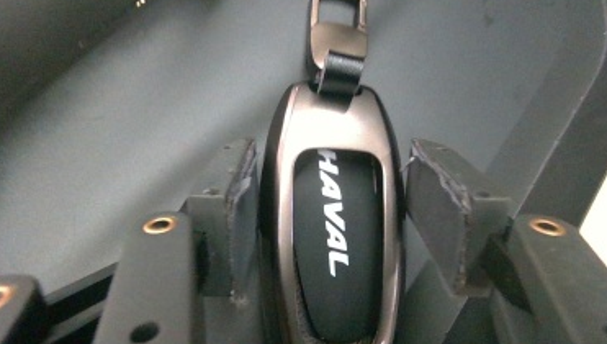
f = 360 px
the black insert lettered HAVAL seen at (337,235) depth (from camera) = 9.2 centimeters
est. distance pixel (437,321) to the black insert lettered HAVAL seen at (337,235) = 4.8 centimeters
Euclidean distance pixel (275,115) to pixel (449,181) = 4.7 centimeters
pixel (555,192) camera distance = 11.3 centimeters
